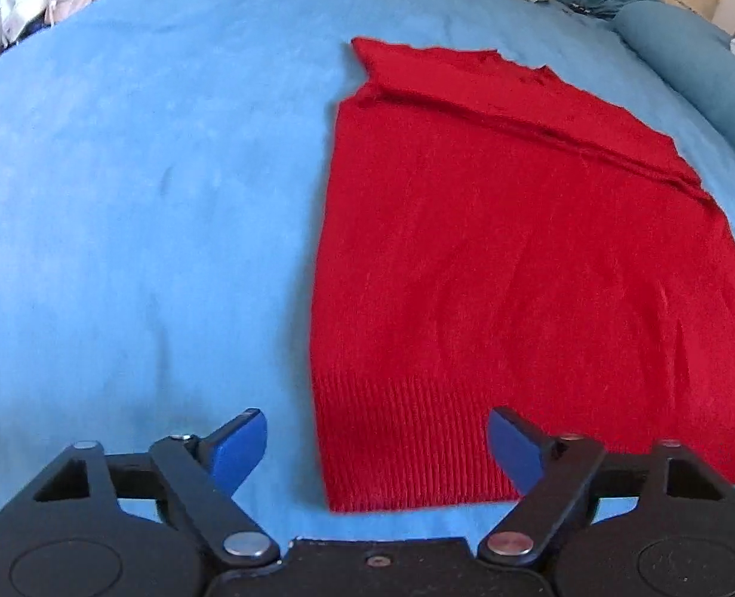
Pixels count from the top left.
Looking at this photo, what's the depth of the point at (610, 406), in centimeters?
21.8 centimeters
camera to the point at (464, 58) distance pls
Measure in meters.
0.503 meters
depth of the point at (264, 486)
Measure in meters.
0.163 meters
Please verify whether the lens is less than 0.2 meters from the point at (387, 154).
no
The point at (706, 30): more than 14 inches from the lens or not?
yes
